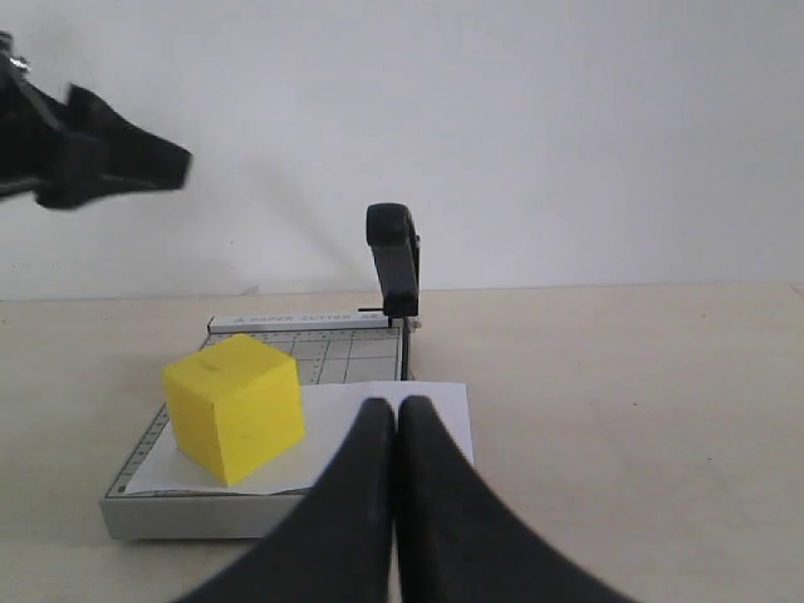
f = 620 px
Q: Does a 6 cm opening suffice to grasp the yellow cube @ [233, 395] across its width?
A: Nope
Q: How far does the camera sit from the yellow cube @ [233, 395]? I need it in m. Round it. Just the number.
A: 0.37
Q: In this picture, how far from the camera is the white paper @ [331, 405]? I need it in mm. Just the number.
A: 448
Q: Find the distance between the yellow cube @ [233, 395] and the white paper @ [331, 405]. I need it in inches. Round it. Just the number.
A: 4
